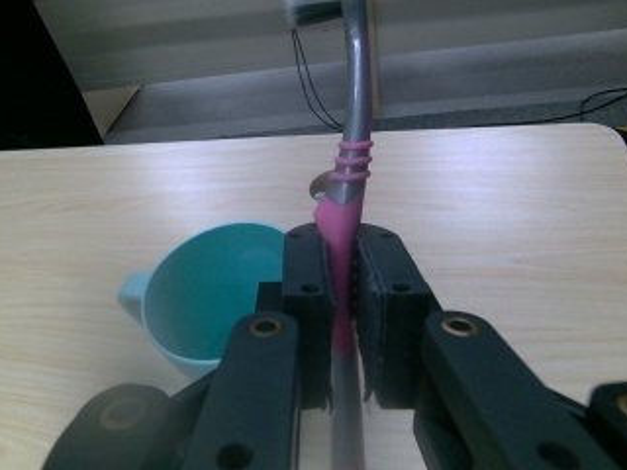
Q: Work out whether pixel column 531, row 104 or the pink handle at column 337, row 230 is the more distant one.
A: pixel column 531, row 104
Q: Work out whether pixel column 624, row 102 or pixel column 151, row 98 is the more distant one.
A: pixel column 151, row 98
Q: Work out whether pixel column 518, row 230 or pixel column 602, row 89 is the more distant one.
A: pixel column 602, row 89
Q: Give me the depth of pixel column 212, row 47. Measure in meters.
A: 1.46 m
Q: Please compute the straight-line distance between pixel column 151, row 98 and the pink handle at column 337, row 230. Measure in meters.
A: 2.17 m
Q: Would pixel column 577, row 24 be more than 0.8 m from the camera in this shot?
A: yep
